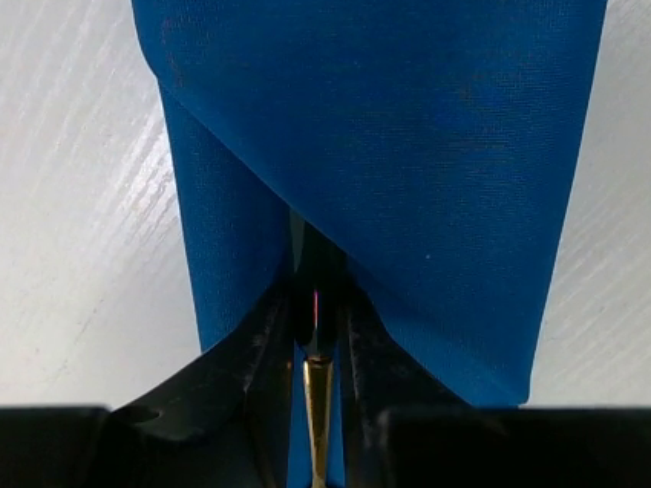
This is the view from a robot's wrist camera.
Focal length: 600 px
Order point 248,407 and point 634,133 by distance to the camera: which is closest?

point 248,407

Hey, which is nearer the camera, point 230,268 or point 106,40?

point 106,40

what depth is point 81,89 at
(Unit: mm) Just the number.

133

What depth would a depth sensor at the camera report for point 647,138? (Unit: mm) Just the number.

130

